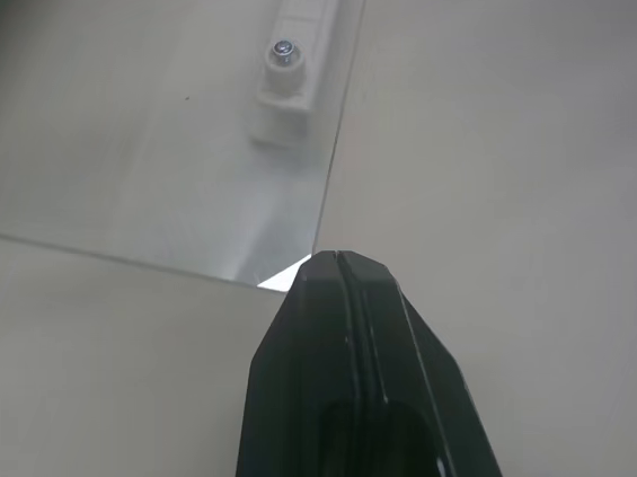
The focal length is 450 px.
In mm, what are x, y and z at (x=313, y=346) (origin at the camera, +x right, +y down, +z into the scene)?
(-1, 15, 64)

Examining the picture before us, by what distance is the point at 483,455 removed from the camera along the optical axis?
0.182 feet

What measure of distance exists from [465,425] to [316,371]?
0.021 metres

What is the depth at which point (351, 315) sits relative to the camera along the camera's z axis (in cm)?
6.7

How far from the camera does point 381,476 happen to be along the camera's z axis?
0.061m

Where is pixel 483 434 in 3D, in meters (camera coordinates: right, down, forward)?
(0.021, 0.026, 0.058)

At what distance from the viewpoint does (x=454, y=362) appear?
6.6cm

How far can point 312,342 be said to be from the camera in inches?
2.53

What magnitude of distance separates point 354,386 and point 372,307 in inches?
0.55

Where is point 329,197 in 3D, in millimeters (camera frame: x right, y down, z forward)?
(3, -11, 121)

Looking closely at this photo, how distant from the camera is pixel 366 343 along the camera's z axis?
0.064m

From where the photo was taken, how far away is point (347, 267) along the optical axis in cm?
7.6

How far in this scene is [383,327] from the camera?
2.62 inches

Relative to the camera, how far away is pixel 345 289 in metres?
0.071
